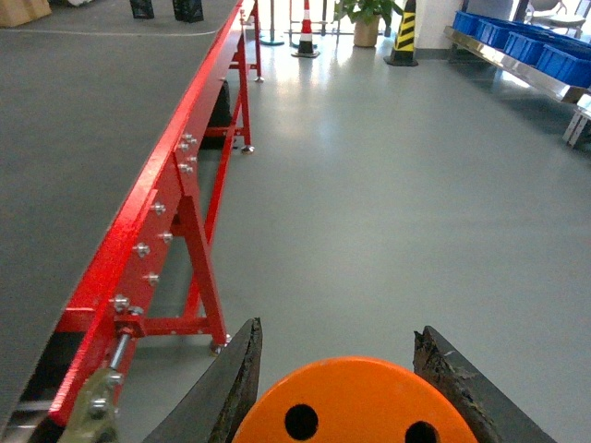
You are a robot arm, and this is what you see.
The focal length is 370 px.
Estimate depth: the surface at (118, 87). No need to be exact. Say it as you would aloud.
eighty-nine centimetres
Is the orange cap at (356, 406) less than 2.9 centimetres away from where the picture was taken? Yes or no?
no
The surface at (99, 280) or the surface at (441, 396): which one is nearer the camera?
the surface at (441, 396)
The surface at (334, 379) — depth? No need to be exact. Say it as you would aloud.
seven centimetres
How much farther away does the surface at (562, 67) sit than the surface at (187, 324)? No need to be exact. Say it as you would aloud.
one hundred thirty centimetres
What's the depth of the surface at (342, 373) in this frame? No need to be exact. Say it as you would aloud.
seven centimetres
